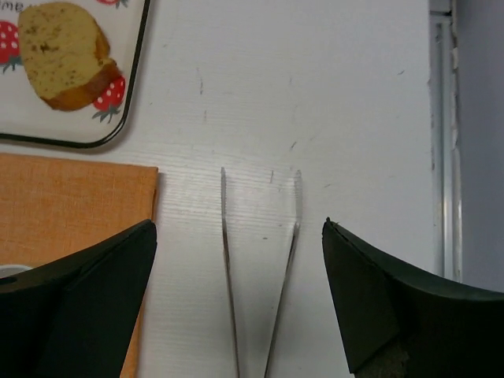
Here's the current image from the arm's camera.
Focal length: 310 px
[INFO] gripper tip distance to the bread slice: 12.8 in
